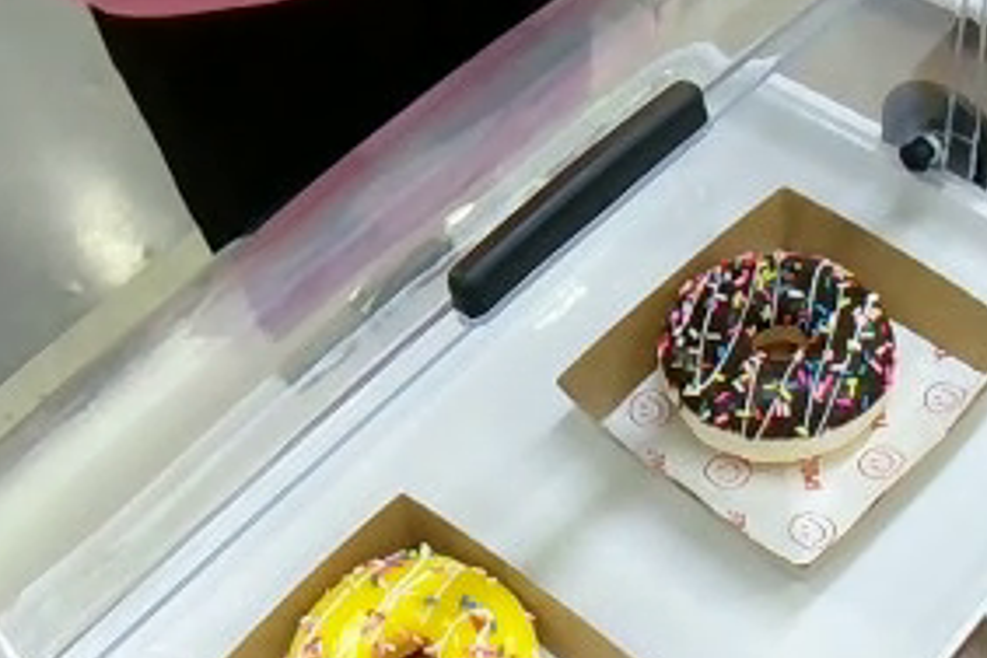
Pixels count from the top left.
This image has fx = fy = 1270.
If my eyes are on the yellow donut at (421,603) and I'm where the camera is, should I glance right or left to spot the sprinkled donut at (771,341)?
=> right
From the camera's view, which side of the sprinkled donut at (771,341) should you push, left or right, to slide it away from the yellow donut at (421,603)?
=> left
